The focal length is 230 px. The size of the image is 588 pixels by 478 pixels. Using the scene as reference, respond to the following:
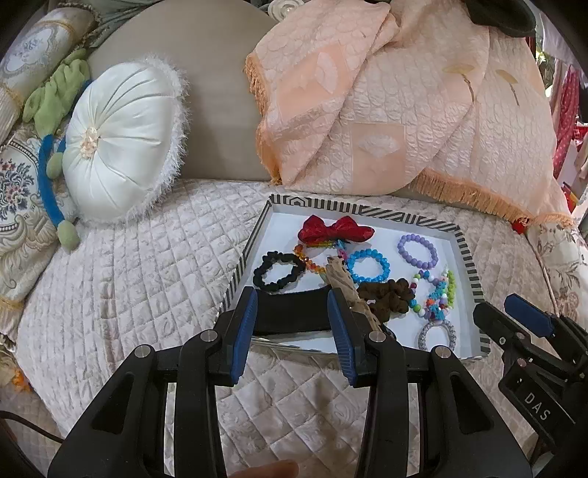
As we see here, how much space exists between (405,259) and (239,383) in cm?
27.8

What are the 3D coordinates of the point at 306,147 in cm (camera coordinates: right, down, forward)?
(2.7, -16.6, 37.7)

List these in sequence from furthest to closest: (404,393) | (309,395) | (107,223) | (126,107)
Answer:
1. (107,223)
2. (126,107)
3. (309,395)
4. (404,393)

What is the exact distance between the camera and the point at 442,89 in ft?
0.872

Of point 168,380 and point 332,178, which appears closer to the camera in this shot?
point 168,380

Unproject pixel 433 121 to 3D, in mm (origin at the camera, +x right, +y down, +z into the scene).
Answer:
(242, -203, 288)

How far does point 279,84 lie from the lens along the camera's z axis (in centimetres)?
32.4

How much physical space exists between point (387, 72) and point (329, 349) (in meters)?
0.442

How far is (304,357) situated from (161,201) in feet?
1.354

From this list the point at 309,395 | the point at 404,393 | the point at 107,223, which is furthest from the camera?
the point at 107,223

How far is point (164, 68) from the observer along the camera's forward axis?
0.313 meters

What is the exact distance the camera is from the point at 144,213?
381 mm

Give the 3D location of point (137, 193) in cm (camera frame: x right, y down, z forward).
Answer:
(-28.6, -8.9, 34.7)

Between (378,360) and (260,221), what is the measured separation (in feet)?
0.920

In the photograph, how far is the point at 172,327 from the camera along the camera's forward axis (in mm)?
247

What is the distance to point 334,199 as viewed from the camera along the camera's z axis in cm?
41.9

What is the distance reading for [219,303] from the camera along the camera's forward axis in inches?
10.74

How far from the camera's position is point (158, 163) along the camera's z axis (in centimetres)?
34.5

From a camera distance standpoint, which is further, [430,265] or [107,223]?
[107,223]

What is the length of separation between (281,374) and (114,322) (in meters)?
0.249

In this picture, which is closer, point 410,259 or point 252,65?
point 410,259

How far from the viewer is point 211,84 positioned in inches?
14.29

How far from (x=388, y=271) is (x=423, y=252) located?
8.4 cm
